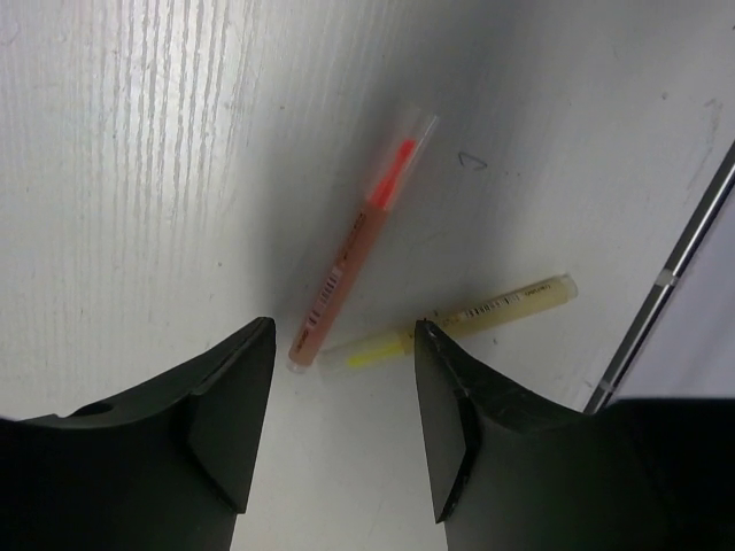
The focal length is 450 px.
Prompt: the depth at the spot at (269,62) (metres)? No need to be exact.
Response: 0.15 metres

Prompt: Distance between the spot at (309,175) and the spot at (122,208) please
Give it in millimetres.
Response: 70 millimetres

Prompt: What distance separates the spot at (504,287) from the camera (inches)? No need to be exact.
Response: 8 inches

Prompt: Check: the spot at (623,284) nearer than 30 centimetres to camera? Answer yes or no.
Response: Yes

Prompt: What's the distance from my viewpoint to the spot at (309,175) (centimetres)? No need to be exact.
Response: 17 centimetres

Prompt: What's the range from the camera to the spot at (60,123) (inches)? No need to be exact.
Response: 6 inches

